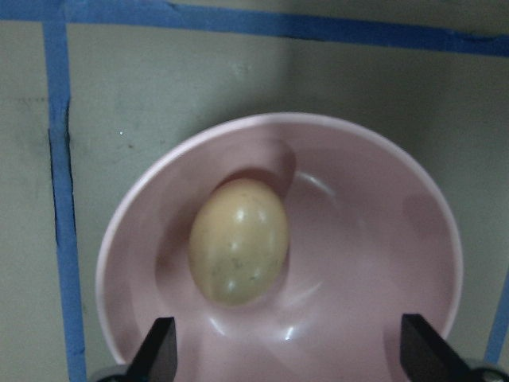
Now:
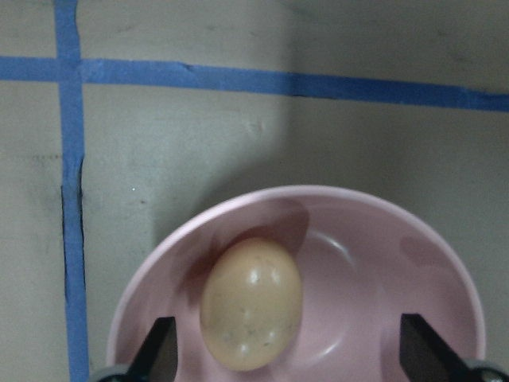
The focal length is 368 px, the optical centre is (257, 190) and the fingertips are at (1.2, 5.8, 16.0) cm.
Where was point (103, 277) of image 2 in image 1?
[94, 222]
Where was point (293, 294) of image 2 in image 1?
[279, 230]
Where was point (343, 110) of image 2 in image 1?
[330, 52]
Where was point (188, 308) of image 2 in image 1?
[177, 250]
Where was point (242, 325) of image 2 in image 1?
[229, 259]
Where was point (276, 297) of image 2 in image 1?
[262, 233]
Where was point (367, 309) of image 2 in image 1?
[353, 252]
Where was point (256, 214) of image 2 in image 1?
[243, 151]
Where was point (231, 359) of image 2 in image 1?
[218, 293]
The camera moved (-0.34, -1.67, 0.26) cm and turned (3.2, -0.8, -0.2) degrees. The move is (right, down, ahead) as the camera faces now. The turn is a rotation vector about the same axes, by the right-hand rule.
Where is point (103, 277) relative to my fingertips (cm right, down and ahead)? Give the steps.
Match in image 1: (94, 222)
Lens distortion: small
Corrected for the turn = (94, 222) rotated by (-3.2, 0.8, 0.2) degrees = (99, 242)
Disparity in y = 242 - 277 = -35 px
Pixels from centre = 242 - 190 = 52 px
Depth = (focal length × move down - pixels from centre × move ahead) / disparity = (368 × (-1.67) - 52 × 0.26) / (-35) = (-614.56 - 13.52) / (-35) = -628.08 / (-35) = 17.9 cm
Right of the camera = (x - centre x) × depth / focal length = (103 - 257) × 17.9 / 368 = -7.5 cm
Down from the camera = (y - centre y) × depth / focal length = (277 - 190) × 17.9 / 368 = 4.2 cm
Offset = (right, down, depth) - fingertips = (-7.5, 4.2, 17.9) - (1.2, 5.8, 16.0) = (-8.7, -1.6, 1.9) cm
Between the fingers? no
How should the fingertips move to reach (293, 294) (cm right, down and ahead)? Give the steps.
Match in image 1: (279, 230)
Lens distortion: small
Corrected for the turn = (279, 230) rotated by (-3.2, 0.8, 0.2) degrees = (284, 251)
Disparity in y = 251 - 294 = -43 px
Pixels from centre = 251 - 190 = 61 px
Depth = (focal length × move down - pixels from centre × move ahead) / disparity = (368 × (-1.67) - 61 × 0.26) / (-43) = (-614.56 - 15.86) / (-43) = -630.42 / (-43) = 14.7 cm
Right of the camera = (x - centre x) × depth / focal length = (293 - 257) × 14.7 / 368 = 1.4 cm
Down from the camera = (y - centre y) × depth / focal length = (294 - 190) × 14.7 / 368 = 4.2 cm
Offset = (right, down, depth) - fingertips = (1.4, 4.2, 14.7) - (1.2, 5.8, 16.0) = (0.2, -1.6, -1.3) cm
Between the fingers? no
